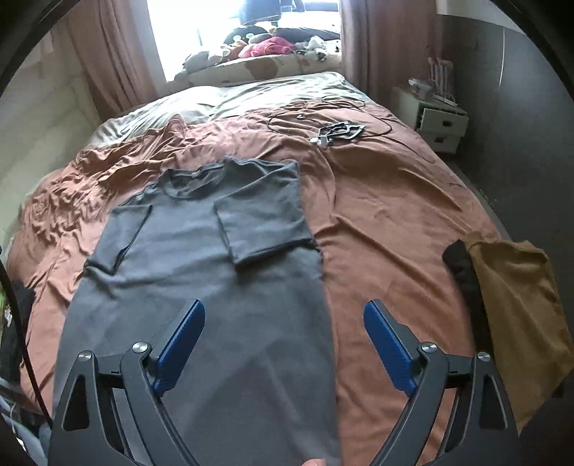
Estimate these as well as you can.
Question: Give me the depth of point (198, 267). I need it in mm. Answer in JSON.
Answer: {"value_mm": 331}

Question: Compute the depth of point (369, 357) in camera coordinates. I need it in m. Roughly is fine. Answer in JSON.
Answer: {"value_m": 0.23}

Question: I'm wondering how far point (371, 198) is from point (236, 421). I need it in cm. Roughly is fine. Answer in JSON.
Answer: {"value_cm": 39}

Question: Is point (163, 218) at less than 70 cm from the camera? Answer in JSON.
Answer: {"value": true}

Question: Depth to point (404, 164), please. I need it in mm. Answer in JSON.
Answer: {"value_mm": 396}

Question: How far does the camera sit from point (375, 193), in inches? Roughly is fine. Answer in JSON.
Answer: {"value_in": 15}

